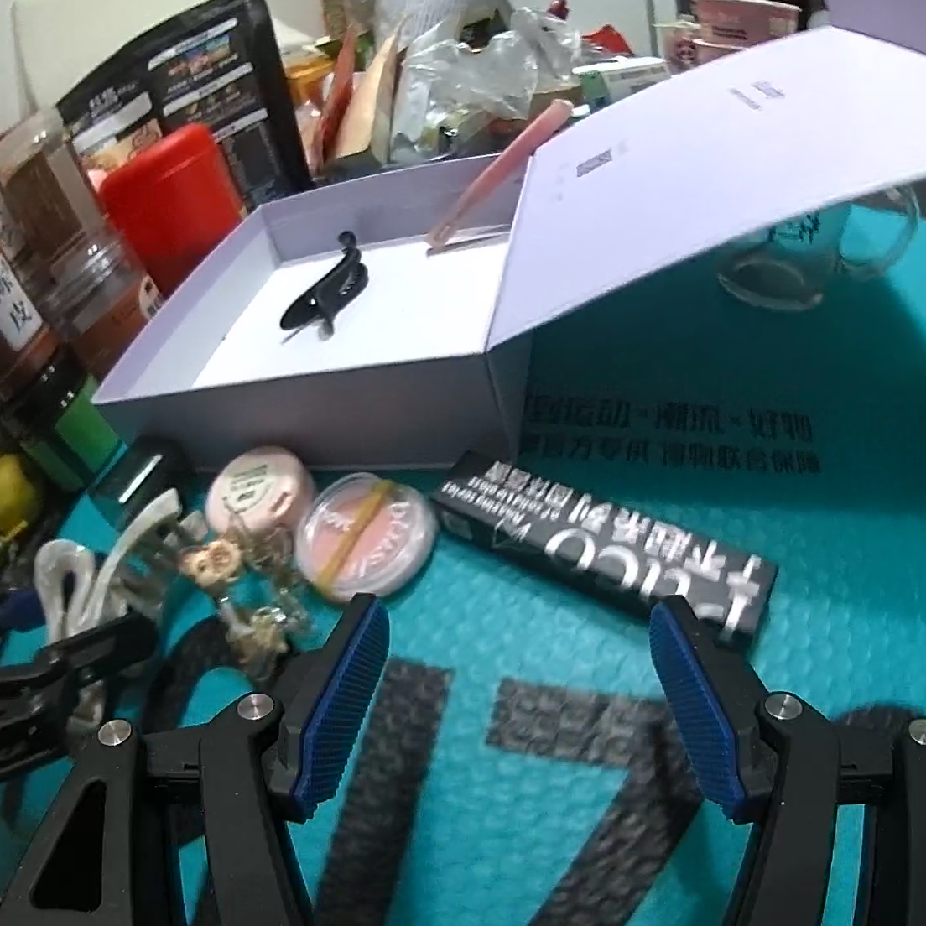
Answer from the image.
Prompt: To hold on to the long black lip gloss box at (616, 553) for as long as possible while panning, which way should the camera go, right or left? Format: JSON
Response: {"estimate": "right"}

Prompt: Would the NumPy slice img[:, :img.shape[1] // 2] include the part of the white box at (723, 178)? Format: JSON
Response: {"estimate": "no"}

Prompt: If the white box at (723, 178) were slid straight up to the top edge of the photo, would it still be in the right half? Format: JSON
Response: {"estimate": "yes"}

